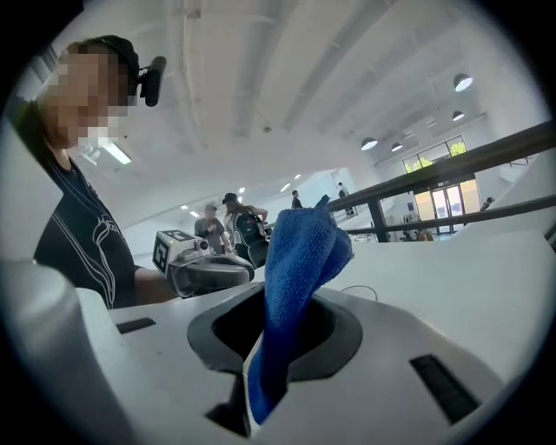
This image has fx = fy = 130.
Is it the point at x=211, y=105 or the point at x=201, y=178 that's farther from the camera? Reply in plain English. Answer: The more distant is the point at x=201, y=178.
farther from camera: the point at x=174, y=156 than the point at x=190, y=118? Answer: yes
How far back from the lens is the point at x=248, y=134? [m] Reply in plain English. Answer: The point at x=248, y=134 sits about 3.43 m away.
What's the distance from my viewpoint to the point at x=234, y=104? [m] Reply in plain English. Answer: 2.27 m, roughly.
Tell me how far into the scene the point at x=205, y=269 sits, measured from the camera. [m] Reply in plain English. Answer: 0.17 m from the camera.
